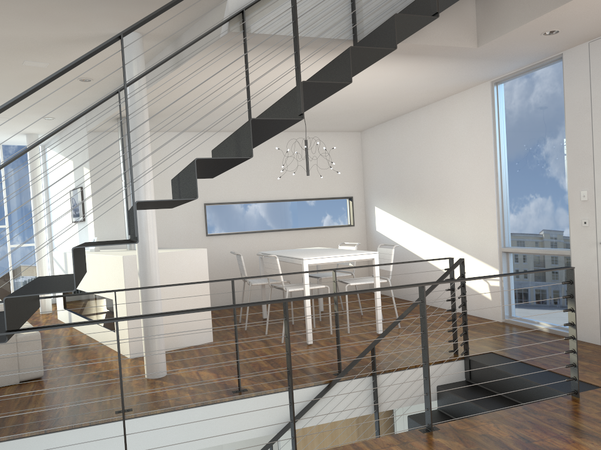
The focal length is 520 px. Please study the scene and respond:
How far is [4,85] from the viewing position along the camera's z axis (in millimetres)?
4643

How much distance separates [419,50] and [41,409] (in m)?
3.43

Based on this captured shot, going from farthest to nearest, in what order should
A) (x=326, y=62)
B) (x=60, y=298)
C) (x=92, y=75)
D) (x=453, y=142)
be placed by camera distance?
(x=60, y=298)
(x=453, y=142)
(x=92, y=75)
(x=326, y=62)

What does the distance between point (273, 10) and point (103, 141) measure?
3522mm

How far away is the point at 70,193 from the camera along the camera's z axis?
21.9ft

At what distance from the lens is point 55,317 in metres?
6.56

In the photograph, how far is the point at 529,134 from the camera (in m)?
4.39

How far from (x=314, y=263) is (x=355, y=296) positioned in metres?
2.59

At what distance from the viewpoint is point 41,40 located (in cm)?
362

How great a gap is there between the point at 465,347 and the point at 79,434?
254 centimetres

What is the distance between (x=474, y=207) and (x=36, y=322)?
5.22m

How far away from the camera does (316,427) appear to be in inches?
168

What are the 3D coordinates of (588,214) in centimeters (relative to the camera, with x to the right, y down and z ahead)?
(211, -18, 382)

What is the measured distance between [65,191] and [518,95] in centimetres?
566

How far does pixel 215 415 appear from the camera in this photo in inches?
123

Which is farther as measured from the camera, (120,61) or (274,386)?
(120,61)

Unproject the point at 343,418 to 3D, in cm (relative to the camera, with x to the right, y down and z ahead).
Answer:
(28, 118, 340)

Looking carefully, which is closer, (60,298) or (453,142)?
(453,142)

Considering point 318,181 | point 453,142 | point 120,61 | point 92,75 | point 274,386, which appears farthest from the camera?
point 318,181

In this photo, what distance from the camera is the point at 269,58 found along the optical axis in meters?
3.66

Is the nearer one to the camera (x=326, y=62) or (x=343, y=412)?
(x=343, y=412)

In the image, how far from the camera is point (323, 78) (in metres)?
2.69

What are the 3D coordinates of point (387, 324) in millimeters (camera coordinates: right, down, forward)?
(829, 822, 4946)
